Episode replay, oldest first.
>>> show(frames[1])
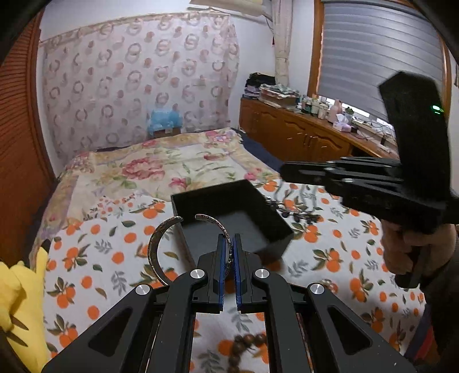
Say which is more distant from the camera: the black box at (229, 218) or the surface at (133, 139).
the surface at (133, 139)
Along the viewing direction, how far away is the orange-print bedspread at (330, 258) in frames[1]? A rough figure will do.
roughly 241mm
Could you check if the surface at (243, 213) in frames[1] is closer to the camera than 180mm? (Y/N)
N
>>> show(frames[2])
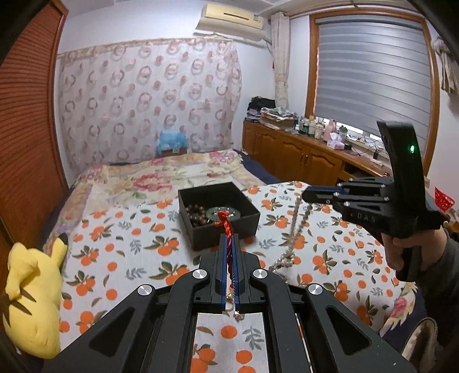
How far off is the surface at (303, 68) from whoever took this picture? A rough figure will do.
roughly 1600mm
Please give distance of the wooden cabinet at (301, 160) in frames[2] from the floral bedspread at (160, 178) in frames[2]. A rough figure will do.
roughly 1247mm
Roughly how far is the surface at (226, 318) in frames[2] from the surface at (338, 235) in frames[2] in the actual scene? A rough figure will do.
roughly 312mm
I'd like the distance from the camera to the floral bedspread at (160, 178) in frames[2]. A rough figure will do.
roughly 1159mm
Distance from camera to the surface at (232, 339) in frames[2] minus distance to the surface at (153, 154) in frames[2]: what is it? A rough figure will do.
roughly -1837mm
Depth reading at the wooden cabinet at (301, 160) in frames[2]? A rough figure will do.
roughly 1559mm
